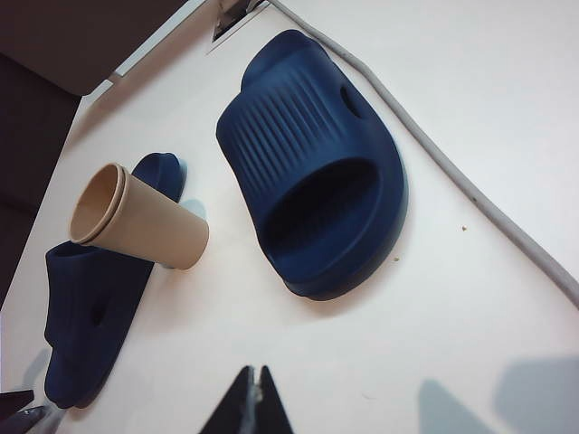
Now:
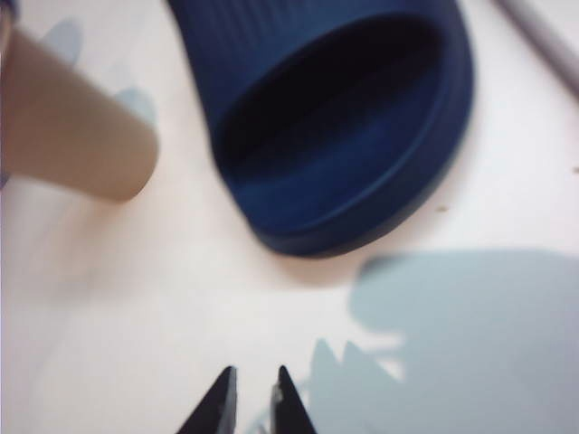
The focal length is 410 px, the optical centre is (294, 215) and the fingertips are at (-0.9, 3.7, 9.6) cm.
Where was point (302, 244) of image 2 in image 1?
[312, 287]
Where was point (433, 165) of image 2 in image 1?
[383, 233]
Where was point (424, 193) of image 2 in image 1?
[382, 250]
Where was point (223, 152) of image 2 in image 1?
[265, 240]
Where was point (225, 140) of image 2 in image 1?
[265, 233]
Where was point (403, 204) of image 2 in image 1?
[369, 257]
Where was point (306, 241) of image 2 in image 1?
[314, 285]
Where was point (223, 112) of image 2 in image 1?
[262, 217]
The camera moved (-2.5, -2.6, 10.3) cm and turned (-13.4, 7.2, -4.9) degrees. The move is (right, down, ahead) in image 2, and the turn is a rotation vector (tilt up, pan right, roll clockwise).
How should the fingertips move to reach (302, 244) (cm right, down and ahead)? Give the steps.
Match in image 1: (312, 287)
Lens distortion: small
Corrected for the turn = (312, 287) rotated by (13.4, -7.2, 4.9) degrees = (258, 189)
Parallax in y = 189 - 244 = -55 px
Pixels from centre = 189 - 215 = -26 px
Depth = (focal length × move down - pixels from centre × move ahead) / parallax = (410 × (-2.6) - (-26) × 10.3) / (-55) = (-1066 - (-267.8)) / (-55) = -798.2 / (-55) = 14.5 cm
Right of the camera = (x - centre x) × depth / focal length = (302 - 294) × 14.5 / 410 = 0.3 cm
Down from the camera = (y - centre y) × depth / focal length = (244 - 215) × 14.5 / 410 = 1.0 cm
Offset = (right, down, depth) - fingertips = (0.3, 1.0, 14.5) - (-0.9, 3.7, 9.6) = (1.2, -2.7, 4.9) cm
Would closing now pinch that exact spot? no
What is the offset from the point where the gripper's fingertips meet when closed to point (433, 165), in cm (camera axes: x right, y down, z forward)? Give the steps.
Match in image 1: (383, 233)
Lens distortion: small
Corrected for the turn = (383, 233) rotated by (13.4, -7.2, 4.9) degrees = (333, 142)
Parallax in x = 333 - 433 = -100 px
Pixels from centre = 333 - 294 = 39 px
Depth = (focal length × move right - pixels from centre × move ahead) / parallax = (410 × (-2.5) - 39 × 10.3) / (-100) = (-1025 - 401.7) / (-100) = -1426.7 / (-100) = 14.3 cm
Right of the camera = (x - centre x) × depth / focal length = (433 - 294) × 14.3 / 410 = 4.8 cm
Down from the camera = (y - centre y) × depth / focal length = (165 - 215) × 14.3 / 410 = -1.7 cm
Offset = (right, down, depth) - fingertips = (4.8, -1.7, 14.3) - (-0.9, 3.7, 9.6) = (5.7, -5.4, 4.7) cm
Would closing now pinch that exact spot? no
